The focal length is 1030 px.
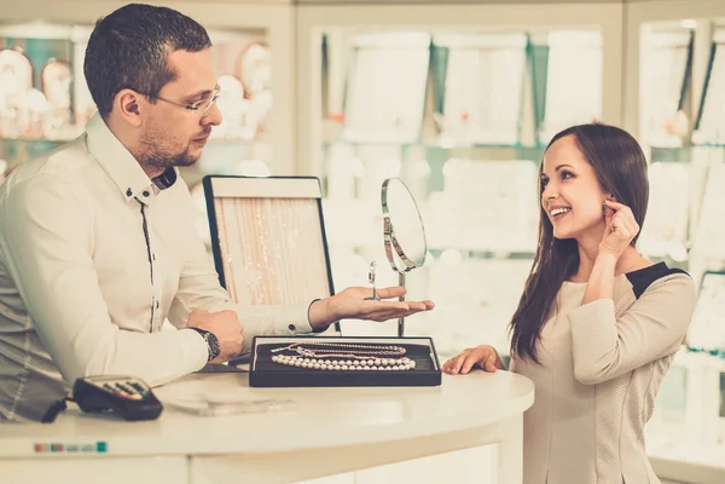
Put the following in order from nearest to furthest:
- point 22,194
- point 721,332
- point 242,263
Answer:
point 22,194 < point 242,263 < point 721,332

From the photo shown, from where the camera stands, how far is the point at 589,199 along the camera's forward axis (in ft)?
7.60

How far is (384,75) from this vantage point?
13.6ft

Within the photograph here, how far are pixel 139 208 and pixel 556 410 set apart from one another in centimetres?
101

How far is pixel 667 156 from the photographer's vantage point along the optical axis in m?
3.83

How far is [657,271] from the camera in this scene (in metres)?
2.26

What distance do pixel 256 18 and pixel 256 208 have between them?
51.3 inches

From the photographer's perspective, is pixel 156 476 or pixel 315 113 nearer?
pixel 156 476

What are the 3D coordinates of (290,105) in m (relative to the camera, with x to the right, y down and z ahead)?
(-0.27, -0.51, 3.90)

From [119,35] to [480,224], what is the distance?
2.19 metres

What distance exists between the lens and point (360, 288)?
2398 millimetres

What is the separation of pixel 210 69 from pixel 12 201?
0.54 m

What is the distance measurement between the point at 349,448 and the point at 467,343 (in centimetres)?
238

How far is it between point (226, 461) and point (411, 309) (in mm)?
732

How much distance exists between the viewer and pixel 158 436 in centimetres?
161

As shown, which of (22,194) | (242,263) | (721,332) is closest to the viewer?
(22,194)

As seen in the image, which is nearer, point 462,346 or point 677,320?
point 677,320

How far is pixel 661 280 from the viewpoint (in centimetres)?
221

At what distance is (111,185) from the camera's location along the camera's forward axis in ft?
7.17

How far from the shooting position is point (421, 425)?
69.2 inches

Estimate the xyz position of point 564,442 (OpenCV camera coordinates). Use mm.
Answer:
(437, 432, 2223)

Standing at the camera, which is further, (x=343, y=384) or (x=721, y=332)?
(x=721, y=332)

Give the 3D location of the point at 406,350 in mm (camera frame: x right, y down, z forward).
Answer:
(95, 233, 2215)
